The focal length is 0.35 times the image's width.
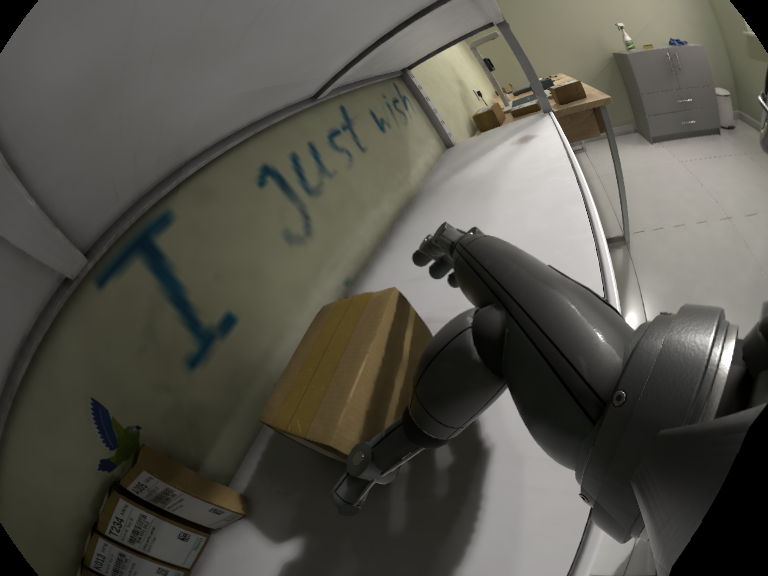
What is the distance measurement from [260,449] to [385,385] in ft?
0.800

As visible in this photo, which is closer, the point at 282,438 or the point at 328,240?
the point at 282,438

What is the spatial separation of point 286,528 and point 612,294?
0.378 metres

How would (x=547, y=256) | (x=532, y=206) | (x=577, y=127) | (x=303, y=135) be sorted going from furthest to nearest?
1. (x=577, y=127)
2. (x=303, y=135)
3. (x=532, y=206)
4. (x=547, y=256)

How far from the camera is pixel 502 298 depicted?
0.085m

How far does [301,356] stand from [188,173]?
287 millimetres

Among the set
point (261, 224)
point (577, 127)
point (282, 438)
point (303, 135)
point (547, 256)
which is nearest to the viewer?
point (547, 256)

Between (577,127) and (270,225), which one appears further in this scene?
(577,127)

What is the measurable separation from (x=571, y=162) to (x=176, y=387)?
686 millimetres

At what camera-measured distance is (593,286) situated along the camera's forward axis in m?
0.196

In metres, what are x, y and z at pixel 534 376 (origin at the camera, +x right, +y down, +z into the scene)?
(0.039, 0.023, 0.060)

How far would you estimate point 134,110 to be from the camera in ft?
0.334

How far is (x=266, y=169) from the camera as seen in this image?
380mm

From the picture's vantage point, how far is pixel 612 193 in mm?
1345

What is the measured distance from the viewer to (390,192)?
1.976 ft

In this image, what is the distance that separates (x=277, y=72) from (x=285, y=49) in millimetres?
51

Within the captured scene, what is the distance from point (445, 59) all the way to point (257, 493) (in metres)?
1.871

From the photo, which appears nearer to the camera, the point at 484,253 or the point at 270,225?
the point at 484,253

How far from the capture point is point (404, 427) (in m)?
0.111

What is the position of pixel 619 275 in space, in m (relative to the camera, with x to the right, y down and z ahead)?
(1.169, -0.062, 0.988)

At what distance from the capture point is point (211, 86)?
162 millimetres

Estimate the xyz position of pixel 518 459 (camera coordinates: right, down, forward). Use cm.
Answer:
(9.1, 11.6, 14.2)

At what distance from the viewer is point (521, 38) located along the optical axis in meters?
1.523
